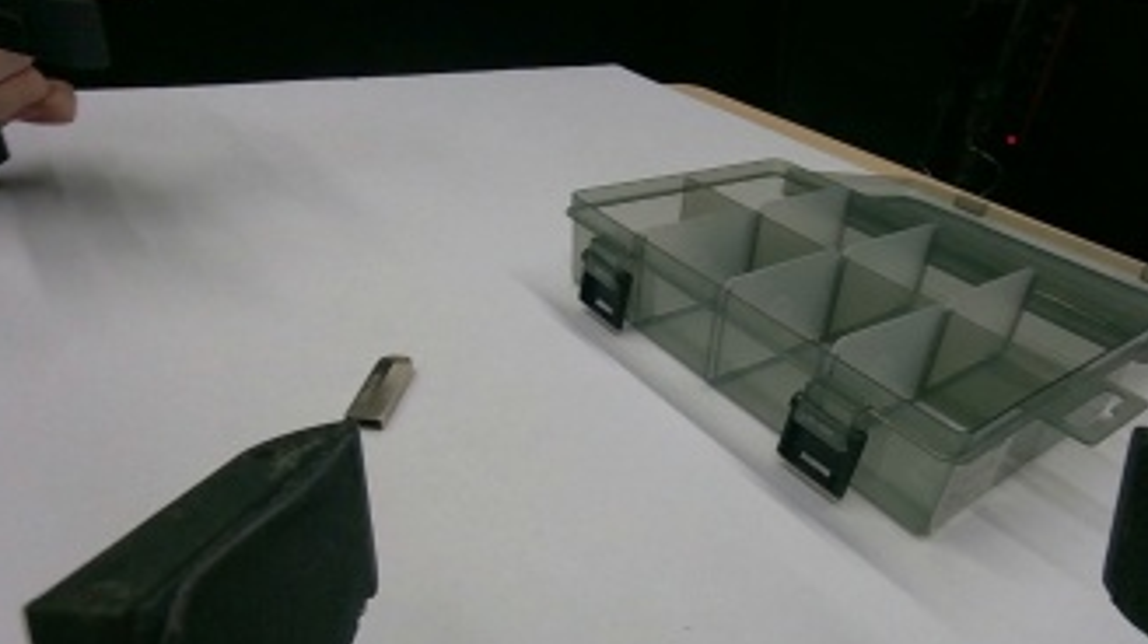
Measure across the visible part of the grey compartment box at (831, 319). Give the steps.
Actual span ≈ 21.1 cm
Edge pixels: (570, 216), (1110, 431)
Apparent span = √((1110 - 570)² + (431 - 216)²) = 581 px
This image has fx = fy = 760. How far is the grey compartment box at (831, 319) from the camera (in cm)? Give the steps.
Distance = focal length × actual span / apparent span = 760 × 21.1 / 581 = 27.6 cm
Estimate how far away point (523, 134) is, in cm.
50.6
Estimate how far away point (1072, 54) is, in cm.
163.8
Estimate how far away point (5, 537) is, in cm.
19.2
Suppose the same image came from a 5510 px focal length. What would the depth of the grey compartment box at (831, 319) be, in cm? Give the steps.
Distance = focal length × actual span / apparent span = 5510 × 21.1 / 581 = 200.1 cm
